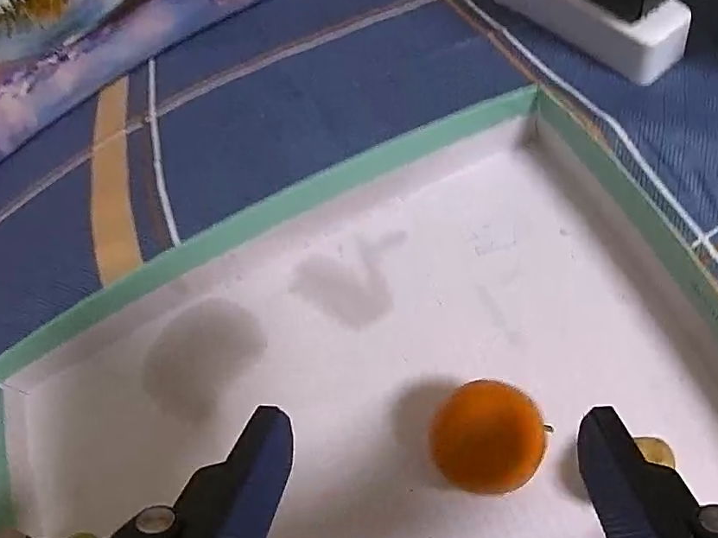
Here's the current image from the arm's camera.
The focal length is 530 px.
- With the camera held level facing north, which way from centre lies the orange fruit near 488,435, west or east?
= east
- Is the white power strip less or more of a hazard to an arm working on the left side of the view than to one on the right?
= less
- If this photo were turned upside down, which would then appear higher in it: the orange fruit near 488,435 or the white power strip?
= the orange fruit
